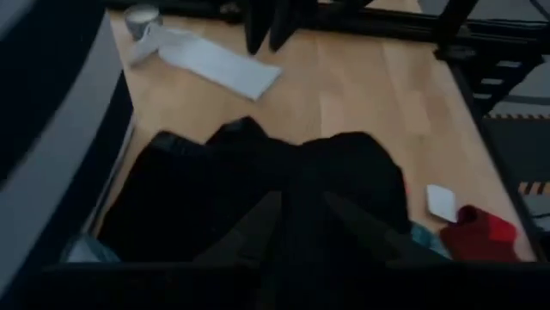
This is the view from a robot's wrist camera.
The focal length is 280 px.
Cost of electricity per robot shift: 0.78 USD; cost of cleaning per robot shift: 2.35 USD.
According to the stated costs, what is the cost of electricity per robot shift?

The cost of electricity per robot shift is 0.78 USD.

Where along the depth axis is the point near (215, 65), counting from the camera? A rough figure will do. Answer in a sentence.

From the look of it, the point near (215, 65) is 0.48 m from the camera.

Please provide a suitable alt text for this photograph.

A dim view from a gripper camera shows dark fabric and several smaller items on a wooden tabletop.

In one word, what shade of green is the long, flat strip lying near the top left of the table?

White

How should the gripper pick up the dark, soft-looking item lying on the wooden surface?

It should pinch a raised fold of the item gently and lift it slowly.

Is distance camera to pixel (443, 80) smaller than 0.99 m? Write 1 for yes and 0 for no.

1

